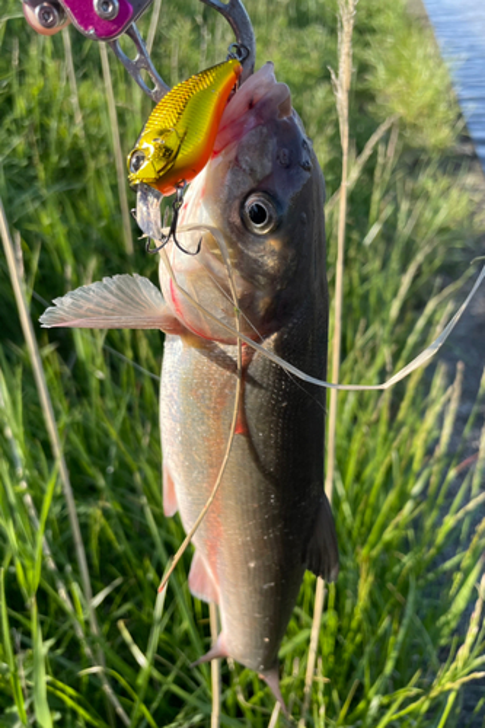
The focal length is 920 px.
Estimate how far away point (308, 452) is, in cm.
42.9
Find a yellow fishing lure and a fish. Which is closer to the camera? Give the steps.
Yellow fishing lure: at (182, 130), depth ≈ 33.1 cm
Fish: at (203, 369), depth ≈ 42.1 cm
Comparison: 33.1 < 42.1
Answer: yellow fishing lure
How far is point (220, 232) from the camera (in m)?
0.383
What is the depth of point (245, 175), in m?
0.382
